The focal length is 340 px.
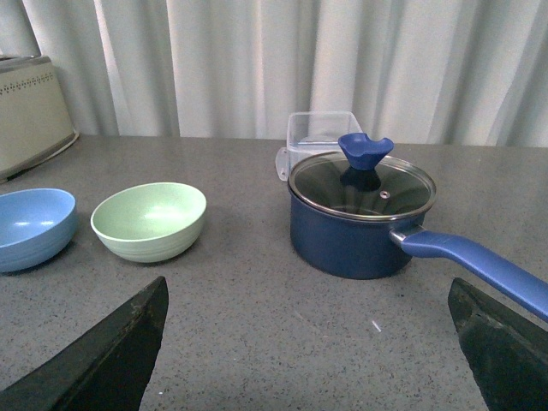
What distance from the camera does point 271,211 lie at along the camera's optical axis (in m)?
0.506

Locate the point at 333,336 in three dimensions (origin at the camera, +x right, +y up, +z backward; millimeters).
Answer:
(55, -119, -317)

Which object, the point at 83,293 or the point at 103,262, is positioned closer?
the point at 83,293

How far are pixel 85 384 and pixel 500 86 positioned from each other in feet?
2.748

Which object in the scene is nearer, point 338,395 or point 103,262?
point 338,395

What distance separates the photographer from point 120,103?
2.463 ft

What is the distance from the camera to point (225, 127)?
79.1 cm

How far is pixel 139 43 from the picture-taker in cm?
68.0

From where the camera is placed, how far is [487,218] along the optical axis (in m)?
0.494

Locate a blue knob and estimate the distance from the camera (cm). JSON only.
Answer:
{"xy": [366, 152], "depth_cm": 35.7}

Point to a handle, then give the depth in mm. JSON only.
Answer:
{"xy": [474, 263], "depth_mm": 261}

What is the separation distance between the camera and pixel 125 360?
76 millimetres

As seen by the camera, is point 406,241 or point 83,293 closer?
point 406,241

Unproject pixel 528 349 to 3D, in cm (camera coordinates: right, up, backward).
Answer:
(5.5, -3.0, -7.3)

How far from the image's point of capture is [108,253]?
0.423m

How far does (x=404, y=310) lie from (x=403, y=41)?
54.6 cm

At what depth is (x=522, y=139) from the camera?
766 mm

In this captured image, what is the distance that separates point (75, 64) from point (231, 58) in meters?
0.329

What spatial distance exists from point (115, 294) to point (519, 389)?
37.0 cm
